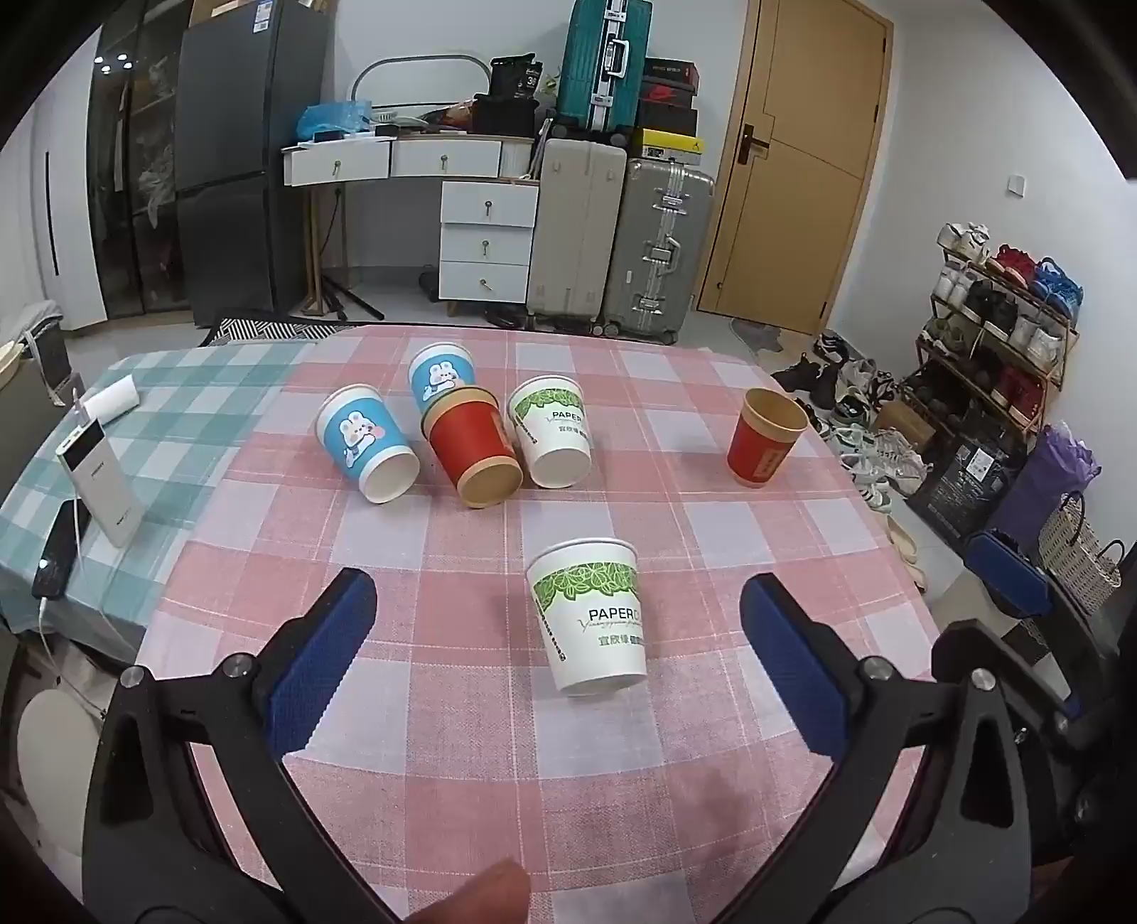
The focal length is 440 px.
How far is the red cup at (463, 431) to the green-leaf paper cup at (582, 582)? Report lengths in centimetres. Number only.
16.6
The red cup at (463, 431): how long? Report lengths in centimetres. Number only.
10.3
The green-leaf paper cup at (582, 582) or the red cup at (463, 431), farther from camera?
red cup
